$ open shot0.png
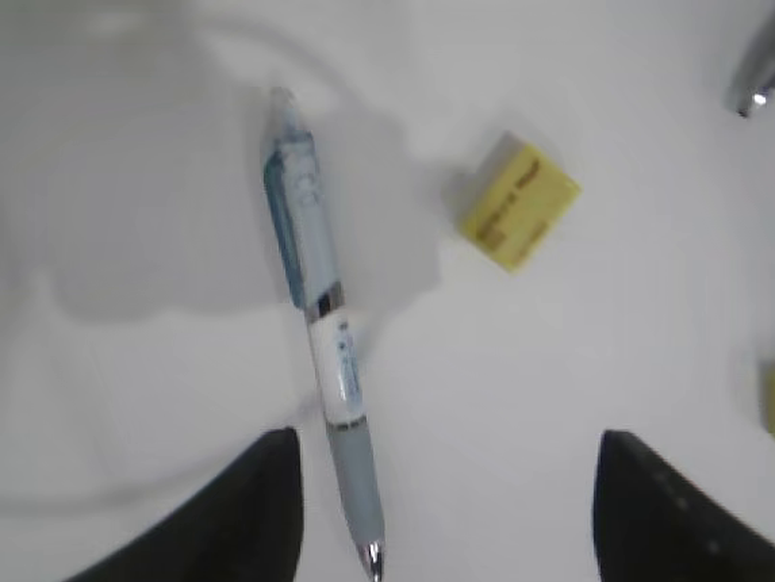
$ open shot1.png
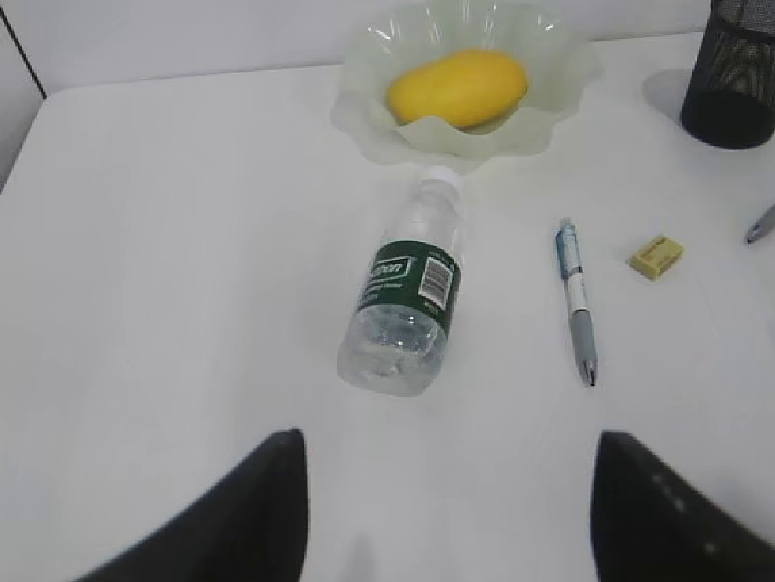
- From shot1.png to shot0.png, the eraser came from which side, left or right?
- Right
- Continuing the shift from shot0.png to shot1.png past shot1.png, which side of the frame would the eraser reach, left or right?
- Right
